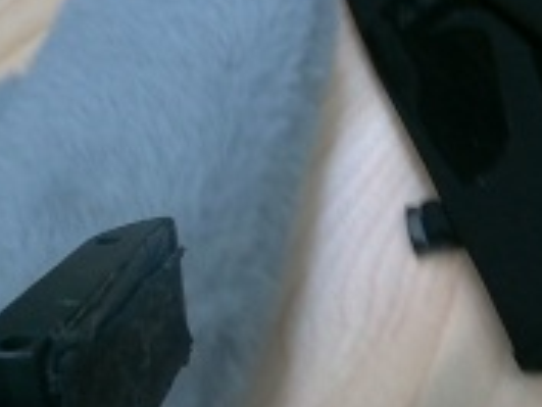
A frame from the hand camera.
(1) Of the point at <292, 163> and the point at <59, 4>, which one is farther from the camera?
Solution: point at <59, 4>
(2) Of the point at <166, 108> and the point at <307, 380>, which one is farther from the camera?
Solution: point at <166, 108>
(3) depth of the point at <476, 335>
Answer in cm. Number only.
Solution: 15.8
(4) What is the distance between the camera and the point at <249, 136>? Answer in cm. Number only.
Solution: 18.0
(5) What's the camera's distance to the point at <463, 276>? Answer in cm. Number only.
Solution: 16.6
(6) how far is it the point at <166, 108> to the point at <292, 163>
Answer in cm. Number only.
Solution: 3.6
